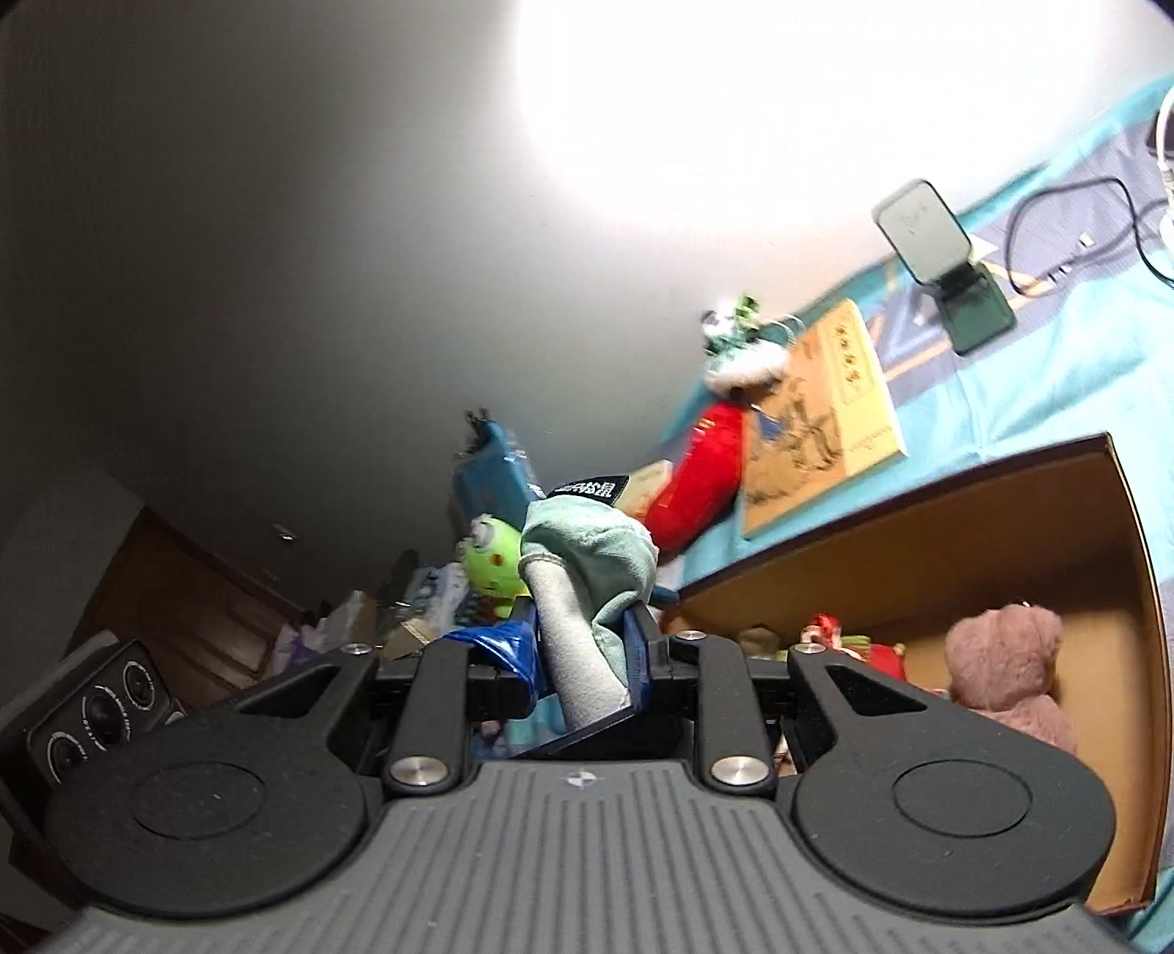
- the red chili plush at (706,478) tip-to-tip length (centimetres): 19.2
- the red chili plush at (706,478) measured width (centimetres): 7.1
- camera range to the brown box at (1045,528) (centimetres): 21.2
